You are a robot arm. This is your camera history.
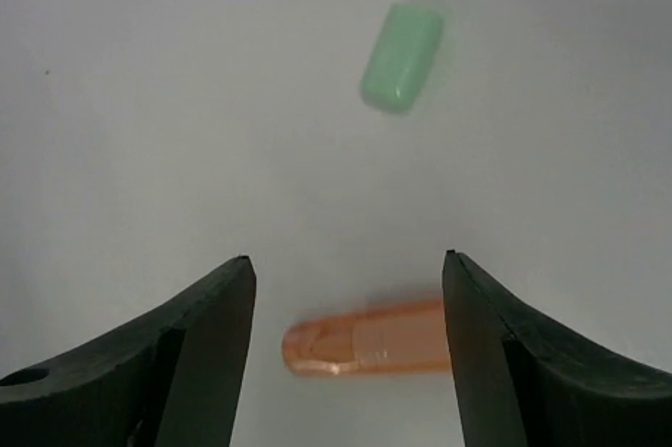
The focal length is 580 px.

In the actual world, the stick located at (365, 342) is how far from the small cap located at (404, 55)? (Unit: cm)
11.7 centimetres
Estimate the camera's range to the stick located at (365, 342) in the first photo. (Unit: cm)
22.4 centimetres
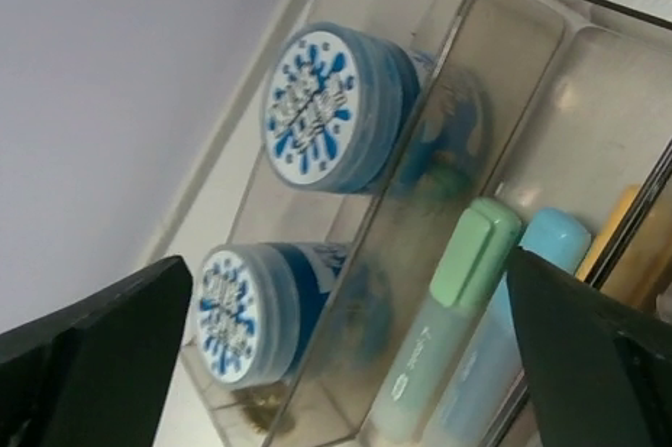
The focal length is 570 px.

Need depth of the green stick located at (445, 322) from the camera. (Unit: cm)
23.4 centimetres
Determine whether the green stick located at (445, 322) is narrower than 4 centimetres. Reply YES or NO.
YES
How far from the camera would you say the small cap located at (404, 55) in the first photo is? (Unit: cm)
23.8 centimetres
